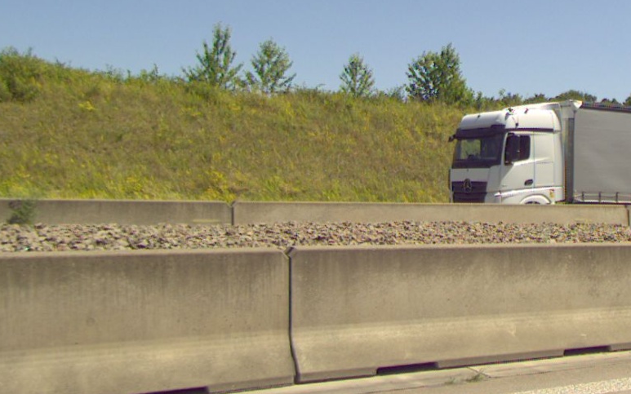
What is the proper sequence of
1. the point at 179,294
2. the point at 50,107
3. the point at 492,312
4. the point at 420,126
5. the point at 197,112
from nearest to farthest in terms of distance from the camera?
the point at 179,294
the point at 492,312
the point at 50,107
the point at 197,112
the point at 420,126

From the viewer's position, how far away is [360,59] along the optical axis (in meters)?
43.1

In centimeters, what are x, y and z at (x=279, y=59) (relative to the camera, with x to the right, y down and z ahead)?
(-169, -653, 4028)

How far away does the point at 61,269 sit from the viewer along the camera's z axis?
5810 millimetres

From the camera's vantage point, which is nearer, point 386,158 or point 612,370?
point 612,370

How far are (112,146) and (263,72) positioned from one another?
35.6 ft

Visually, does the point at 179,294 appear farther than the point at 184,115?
No

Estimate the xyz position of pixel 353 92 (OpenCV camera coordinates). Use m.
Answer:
(2.15, -5.48, 43.94)

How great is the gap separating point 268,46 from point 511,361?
1364 inches

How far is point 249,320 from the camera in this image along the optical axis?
6.37 metres

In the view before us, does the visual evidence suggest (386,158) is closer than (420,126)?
Yes

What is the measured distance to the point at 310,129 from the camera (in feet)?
118

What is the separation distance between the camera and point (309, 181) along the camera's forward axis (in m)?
32.5

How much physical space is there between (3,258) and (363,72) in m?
38.1

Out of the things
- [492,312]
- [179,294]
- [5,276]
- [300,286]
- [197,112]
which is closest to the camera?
[5,276]

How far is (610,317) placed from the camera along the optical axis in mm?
7760

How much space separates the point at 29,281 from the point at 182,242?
1.95 metres

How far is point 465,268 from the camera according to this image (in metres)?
7.19

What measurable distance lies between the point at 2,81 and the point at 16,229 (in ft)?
89.1

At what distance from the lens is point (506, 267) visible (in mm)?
7334

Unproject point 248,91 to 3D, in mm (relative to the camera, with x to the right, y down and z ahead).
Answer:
(-2900, -4546, 36750)

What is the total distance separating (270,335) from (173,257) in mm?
976

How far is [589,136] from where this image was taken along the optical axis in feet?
76.8
